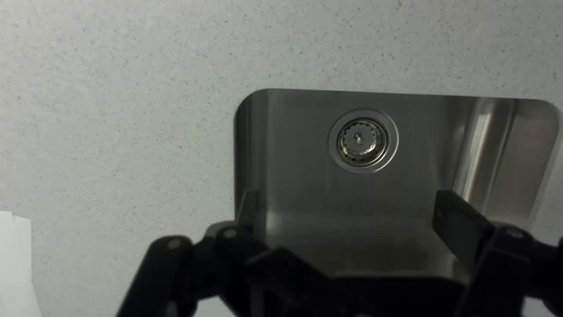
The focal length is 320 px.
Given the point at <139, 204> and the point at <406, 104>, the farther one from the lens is the point at <406, 104>.
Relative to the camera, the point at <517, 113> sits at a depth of 17.3 inches.
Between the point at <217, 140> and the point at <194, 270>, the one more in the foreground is the point at <194, 270>.
